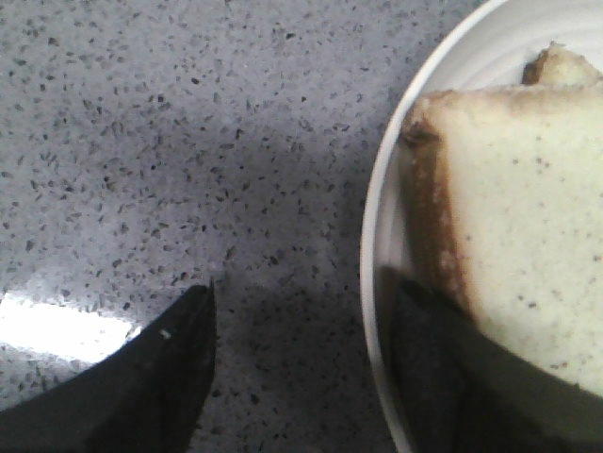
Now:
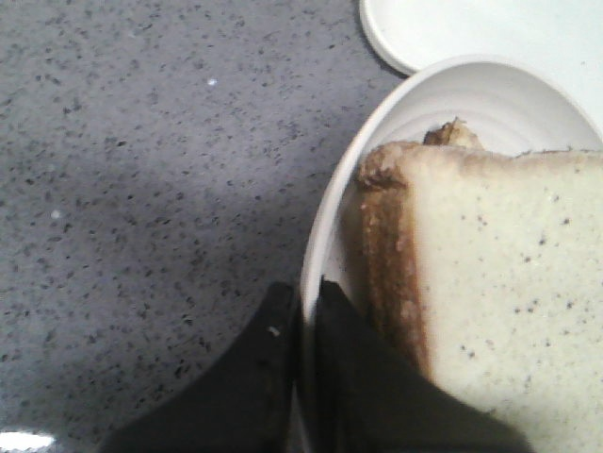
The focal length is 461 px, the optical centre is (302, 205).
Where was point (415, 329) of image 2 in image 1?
moved
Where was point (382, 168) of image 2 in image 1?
moved
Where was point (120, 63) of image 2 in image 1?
out of view
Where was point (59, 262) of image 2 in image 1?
[233, 172]
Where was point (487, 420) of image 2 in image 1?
on the gripper
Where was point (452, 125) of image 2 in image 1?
moved
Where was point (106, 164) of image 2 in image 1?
[277, 58]
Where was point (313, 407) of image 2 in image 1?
on the gripper
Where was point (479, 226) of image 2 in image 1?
moved
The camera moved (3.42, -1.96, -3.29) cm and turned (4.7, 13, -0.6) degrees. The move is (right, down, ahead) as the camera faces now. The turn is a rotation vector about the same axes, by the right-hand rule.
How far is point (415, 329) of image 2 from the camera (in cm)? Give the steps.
Match in image 1: it moved, so can't triangulate
Estimated depth ≈ 11.3 cm
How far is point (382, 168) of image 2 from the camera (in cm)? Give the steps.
Match in image 1: it moved, so can't triangulate
Estimated depth ≈ 12.0 cm
